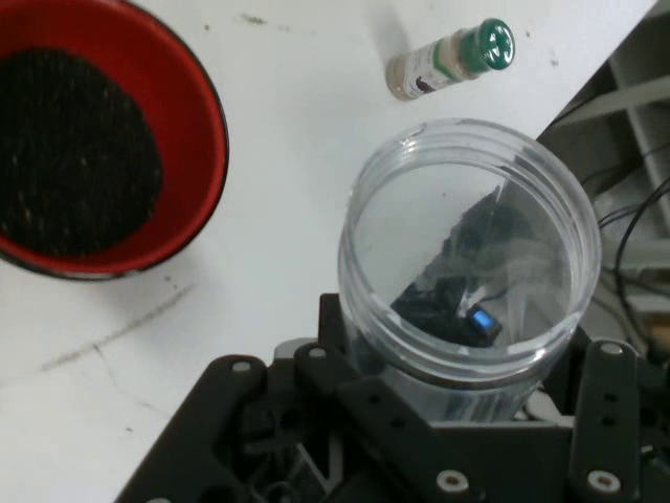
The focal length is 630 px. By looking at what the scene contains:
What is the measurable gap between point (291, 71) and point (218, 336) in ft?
0.665

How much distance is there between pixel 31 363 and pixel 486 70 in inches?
14.16

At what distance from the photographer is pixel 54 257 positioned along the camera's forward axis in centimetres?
34.4

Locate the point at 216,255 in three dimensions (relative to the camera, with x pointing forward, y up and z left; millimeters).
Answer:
(436, -3, 83)

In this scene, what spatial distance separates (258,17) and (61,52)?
150mm

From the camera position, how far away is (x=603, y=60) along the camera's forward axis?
0.709 meters

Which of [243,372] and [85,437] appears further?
[85,437]

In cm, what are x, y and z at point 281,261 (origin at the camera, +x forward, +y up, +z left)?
(46.6, -0.8, 4.1)

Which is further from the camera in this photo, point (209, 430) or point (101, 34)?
point (101, 34)

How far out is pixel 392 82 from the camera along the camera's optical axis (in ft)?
1.720

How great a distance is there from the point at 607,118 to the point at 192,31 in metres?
1.404

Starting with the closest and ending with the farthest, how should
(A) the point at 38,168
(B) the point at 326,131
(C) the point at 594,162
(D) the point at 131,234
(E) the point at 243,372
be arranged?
(E) the point at 243,372 → (A) the point at 38,168 → (D) the point at 131,234 → (B) the point at 326,131 → (C) the point at 594,162

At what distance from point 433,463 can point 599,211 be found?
1602 mm

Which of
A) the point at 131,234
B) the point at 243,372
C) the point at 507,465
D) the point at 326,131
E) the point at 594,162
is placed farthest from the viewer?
the point at 594,162

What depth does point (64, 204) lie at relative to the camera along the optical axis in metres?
0.352

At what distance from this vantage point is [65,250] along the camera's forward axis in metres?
0.350

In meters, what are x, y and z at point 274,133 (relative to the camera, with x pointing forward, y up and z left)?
(0.465, 0.086, 0.045)

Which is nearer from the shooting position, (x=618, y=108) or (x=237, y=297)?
(x=237, y=297)

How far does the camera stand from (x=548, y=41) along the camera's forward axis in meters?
0.655

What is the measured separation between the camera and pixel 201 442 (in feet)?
0.367

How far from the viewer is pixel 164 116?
1.280 ft

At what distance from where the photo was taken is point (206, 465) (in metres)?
0.105

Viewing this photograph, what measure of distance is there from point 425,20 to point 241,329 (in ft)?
1.030
